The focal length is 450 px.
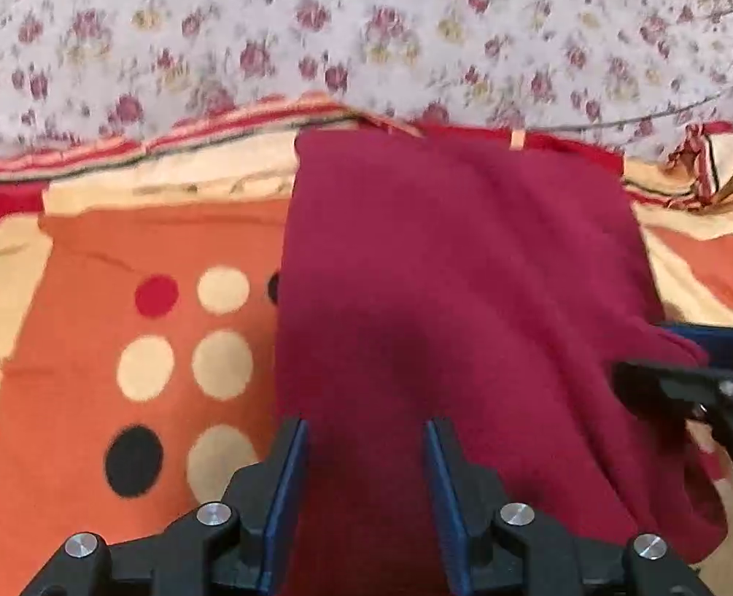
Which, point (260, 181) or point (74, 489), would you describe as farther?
point (260, 181)

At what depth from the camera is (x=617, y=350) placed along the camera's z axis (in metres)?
0.149

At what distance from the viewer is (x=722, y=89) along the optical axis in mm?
403

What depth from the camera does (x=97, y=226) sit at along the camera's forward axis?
0.881 feet

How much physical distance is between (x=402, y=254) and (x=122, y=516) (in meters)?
0.149

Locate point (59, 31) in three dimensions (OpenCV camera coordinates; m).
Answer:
(-0.262, -0.232, 0.265)

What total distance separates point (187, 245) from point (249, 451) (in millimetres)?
148

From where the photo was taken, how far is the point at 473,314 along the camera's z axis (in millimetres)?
148

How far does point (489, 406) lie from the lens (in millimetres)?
131

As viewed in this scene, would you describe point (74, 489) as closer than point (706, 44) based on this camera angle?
Yes

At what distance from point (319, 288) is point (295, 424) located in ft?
0.189

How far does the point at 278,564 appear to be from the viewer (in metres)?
0.070

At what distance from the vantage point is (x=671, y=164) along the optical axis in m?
0.425

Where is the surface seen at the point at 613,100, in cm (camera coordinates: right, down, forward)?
(25.8, -21.0, 38.7)

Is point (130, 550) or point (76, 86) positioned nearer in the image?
point (130, 550)

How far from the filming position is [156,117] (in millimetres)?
315

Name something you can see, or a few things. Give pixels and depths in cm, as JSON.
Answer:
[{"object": "patterned blanket", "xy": [78, 300], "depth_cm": 21.9}, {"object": "maroon garment", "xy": [464, 292], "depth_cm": 15.4}]

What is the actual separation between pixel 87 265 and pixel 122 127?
0.142 metres
